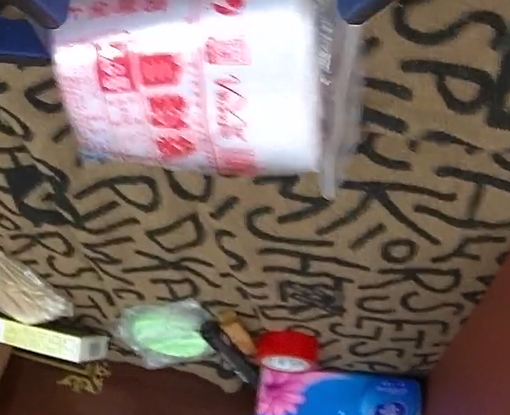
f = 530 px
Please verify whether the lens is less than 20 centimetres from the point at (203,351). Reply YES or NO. NO
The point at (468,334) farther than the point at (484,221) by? 7.3 centimetres
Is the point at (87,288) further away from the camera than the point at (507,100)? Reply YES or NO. YES
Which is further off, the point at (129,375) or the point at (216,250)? the point at (129,375)
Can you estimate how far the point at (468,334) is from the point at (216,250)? 17.6 centimetres
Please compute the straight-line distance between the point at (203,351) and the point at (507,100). 30.3 centimetres
